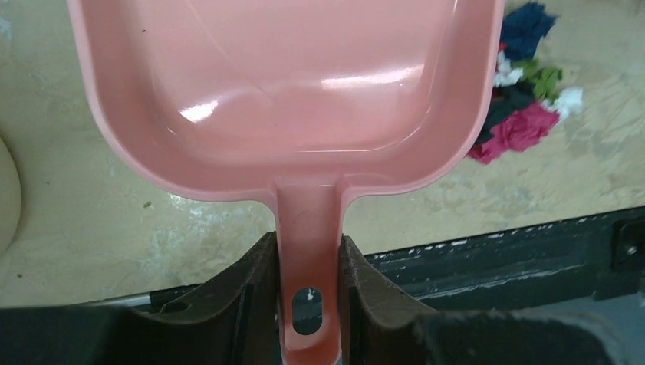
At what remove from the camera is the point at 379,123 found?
0.481 ft

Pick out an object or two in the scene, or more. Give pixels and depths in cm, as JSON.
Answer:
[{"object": "pink dustpan", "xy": [287, 83], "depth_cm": 14.0}]

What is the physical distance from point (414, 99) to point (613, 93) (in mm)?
342

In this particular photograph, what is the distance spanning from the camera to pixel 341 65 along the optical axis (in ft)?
0.46

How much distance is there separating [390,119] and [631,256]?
1.519 ft

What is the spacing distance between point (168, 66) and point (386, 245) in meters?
0.29

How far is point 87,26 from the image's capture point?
0.10 m

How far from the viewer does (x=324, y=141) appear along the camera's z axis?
0.15 m

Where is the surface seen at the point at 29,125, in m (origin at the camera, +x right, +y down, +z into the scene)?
(-0.245, -0.048, 0.276)

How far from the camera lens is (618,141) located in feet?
1.20

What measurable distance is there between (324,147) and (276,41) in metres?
0.05

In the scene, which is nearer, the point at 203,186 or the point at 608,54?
the point at 203,186

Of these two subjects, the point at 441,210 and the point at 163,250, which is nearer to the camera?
the point at 163,250

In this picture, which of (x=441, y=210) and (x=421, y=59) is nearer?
(x=421, y=59)

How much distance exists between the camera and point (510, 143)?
33.2cm

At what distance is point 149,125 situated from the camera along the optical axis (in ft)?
0.42

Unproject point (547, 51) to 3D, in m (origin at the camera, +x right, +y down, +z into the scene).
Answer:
(0.223, -0.130, 0.321)

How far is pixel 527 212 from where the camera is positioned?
1.234 ft
